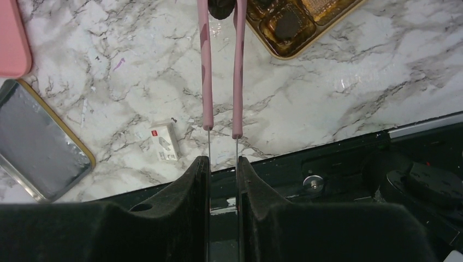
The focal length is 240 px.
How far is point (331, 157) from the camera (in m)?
0.307
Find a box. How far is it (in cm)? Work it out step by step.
Pixel: (162, 134)
Edge pixels: (160, 124), (170, 159)
Size in the image = sqrt((170 - 160)**2 + (159 - 124)**2) = 36 px
Real size ~ 5.4 cm
Depth = focal length * real size / size in the image = 240 * 5.4 / 36 = 36.0 cm
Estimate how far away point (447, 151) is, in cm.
27.2
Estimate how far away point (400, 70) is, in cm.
25.8
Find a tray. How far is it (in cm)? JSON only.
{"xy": [288, 23], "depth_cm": 24.4}
